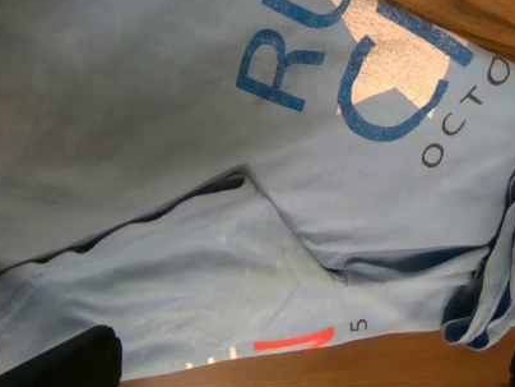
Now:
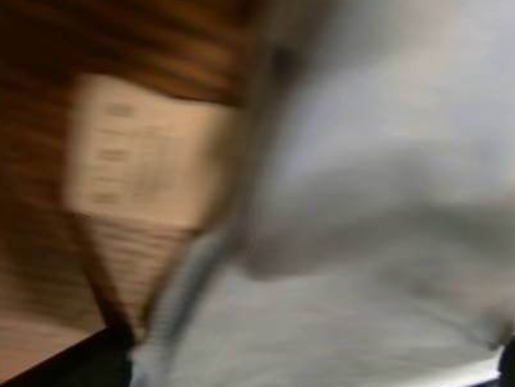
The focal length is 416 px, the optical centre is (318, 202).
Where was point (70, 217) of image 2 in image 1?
out of view
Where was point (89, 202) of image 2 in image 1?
out of view
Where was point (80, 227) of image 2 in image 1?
out of view
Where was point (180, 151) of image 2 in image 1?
out of view
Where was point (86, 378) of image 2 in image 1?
on the gripper
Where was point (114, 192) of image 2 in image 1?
out of view
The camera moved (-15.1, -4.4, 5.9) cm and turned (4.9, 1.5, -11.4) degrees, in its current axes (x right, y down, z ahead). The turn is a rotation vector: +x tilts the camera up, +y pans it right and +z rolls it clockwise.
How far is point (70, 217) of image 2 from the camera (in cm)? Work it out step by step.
In image 1: out of view, so can't triangulate
Depth by eye ≈ 7.7 cm
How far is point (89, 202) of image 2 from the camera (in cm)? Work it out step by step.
In image 1: out of view, so can't triangulate
Depth by eye ≈ 7.6 cm
